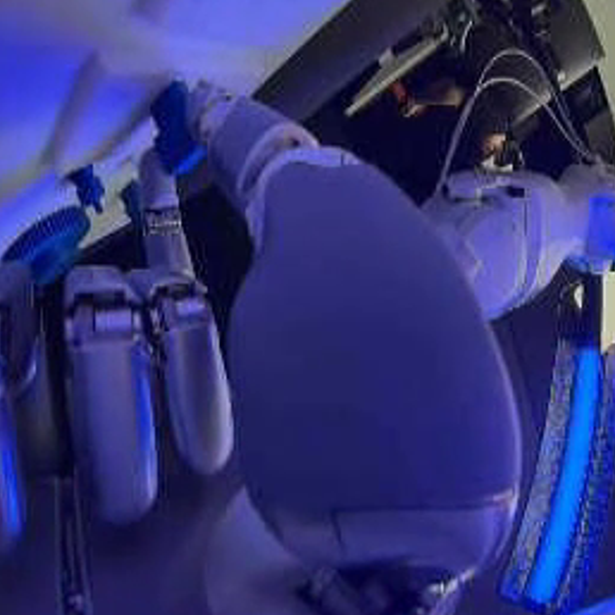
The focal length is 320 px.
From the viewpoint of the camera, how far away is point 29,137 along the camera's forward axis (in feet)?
0.233

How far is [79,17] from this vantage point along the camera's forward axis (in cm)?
5.1

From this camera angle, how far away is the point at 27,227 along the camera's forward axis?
12.3cm

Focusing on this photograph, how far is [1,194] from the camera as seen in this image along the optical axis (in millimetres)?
81

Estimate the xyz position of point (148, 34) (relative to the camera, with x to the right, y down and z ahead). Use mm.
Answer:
(-46, -66, 74)

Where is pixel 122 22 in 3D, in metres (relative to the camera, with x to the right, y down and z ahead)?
(-0.049, -0.063, 0.063)

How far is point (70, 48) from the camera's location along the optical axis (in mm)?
57

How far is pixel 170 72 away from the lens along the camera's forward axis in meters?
0.100

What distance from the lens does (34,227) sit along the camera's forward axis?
127 mm

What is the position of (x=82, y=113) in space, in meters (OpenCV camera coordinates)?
(-0.071, -0.049, 0.077)

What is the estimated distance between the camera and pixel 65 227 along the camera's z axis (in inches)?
5.54

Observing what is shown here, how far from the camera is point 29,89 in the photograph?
56mm
